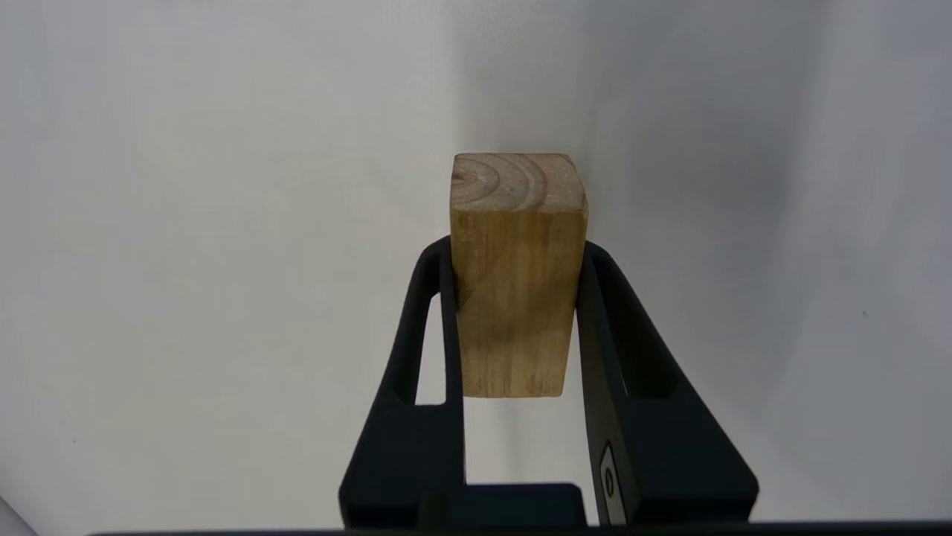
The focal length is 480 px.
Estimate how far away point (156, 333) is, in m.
0.228
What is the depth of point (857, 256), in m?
0.150
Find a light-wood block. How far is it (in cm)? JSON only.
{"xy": [518, 275], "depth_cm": 11.1}
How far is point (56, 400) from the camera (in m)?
0.274
